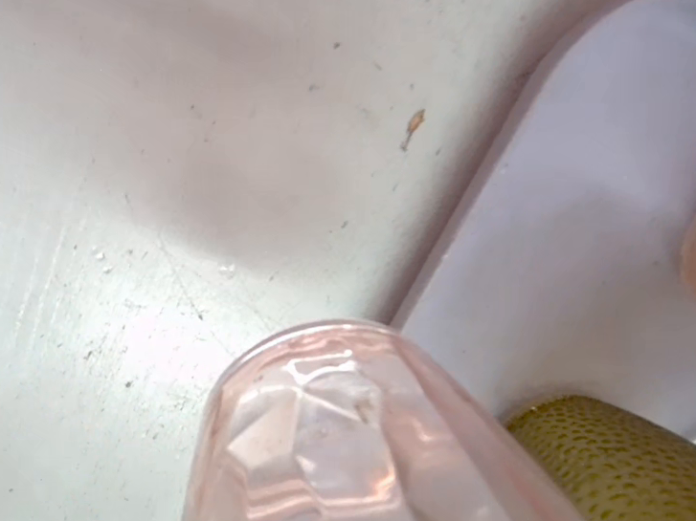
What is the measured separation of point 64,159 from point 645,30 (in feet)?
0.514

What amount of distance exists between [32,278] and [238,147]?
0.070m

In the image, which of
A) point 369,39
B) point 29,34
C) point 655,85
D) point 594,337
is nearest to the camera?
point 29,34

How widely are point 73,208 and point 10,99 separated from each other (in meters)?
0.031

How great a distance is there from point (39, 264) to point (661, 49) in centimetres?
17.8

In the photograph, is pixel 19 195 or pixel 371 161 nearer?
pixel 19 195

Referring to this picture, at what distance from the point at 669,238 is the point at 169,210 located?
0.508ft

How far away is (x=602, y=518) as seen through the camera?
192mm

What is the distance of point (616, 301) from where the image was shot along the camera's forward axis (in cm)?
24.1

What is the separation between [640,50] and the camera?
210mm

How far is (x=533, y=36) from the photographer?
0.202m

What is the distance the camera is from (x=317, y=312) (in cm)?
20.9

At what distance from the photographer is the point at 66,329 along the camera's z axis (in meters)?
0.184

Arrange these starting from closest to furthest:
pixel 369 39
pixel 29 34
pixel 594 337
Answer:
pixel 29 34 → pixel 369 39 → pixel 594 337

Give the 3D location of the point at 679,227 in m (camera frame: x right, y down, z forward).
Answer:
(0.095, -0.006, 0.237)

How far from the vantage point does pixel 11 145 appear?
16.2 centimetres

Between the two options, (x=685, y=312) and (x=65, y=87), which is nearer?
(x=65, y=87)

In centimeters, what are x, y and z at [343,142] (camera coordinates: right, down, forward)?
(-0.4, -3.0, 19.4)

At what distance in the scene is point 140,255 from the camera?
18.4 centimetres

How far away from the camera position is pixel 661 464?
20.1 cm

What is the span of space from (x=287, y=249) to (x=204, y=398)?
0.177ft

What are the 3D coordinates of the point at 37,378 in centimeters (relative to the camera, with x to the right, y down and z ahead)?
(-9.7, 3.4, 18.6)

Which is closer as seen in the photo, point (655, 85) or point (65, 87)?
point (65, 87)
